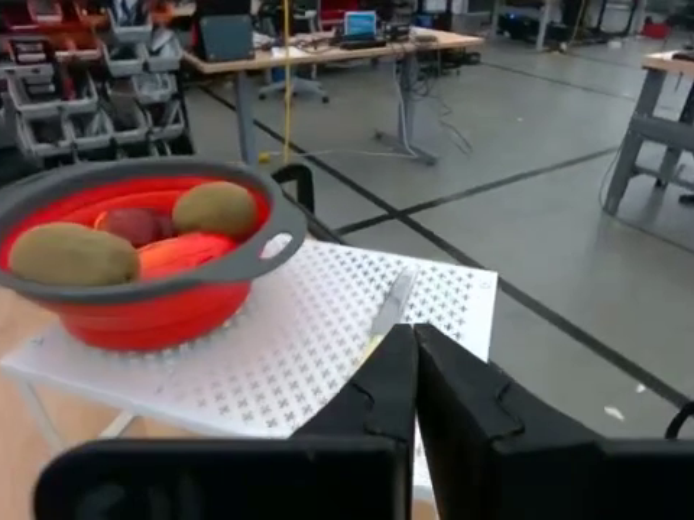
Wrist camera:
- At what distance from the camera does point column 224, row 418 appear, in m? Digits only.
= 0.284
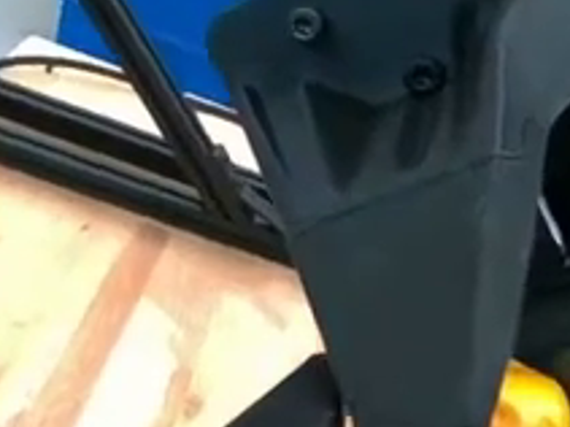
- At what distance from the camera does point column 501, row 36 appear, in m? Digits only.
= 0.110
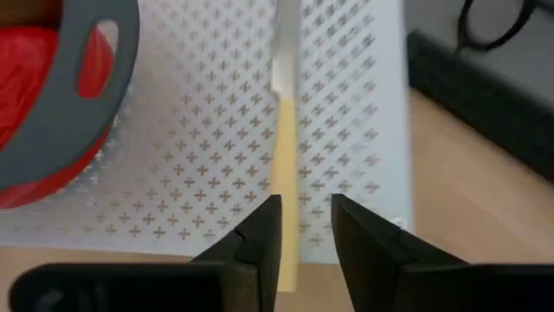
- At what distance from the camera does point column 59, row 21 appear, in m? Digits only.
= 0.143
